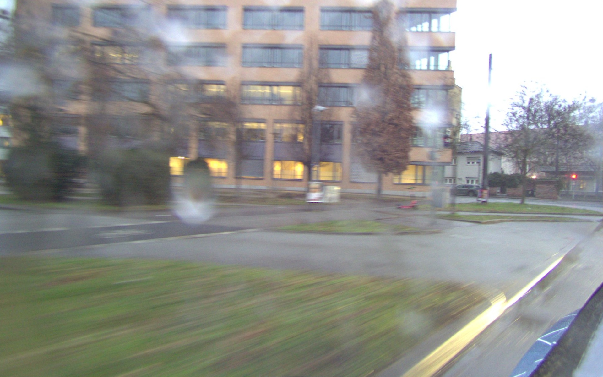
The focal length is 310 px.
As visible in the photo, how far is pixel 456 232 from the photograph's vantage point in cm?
927

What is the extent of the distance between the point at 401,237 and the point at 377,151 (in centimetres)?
1331

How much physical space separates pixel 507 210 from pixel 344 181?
1430 centimetres

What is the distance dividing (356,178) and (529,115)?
46.8 ft

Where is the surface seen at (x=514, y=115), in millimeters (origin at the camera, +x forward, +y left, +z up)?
(20524, -14321, 4381)

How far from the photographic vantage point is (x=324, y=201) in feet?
55.9

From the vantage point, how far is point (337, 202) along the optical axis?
17.5m

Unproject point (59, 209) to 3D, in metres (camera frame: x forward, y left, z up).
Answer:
(9.90, 7.57, -0.74)

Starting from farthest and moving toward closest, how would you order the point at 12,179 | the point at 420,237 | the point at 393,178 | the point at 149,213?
the point at 393,178
the point at 12,179
the point at 149,213
the point at 420,237

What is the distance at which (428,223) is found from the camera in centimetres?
1095

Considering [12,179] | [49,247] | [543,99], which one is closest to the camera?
[49,247]

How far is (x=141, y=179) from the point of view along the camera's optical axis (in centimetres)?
1331

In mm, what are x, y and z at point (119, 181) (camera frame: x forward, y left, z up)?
(11036, 6309, 125)

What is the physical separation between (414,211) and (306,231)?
8.70 meters

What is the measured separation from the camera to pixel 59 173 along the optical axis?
11482mm

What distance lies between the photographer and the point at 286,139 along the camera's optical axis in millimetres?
22282

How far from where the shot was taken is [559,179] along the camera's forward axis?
134 feet

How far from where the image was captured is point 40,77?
424cm

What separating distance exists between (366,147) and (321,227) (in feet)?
44.6

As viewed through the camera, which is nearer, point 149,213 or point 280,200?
point 149,213

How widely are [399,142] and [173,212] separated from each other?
50.0 ft

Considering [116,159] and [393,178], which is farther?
[393,178]
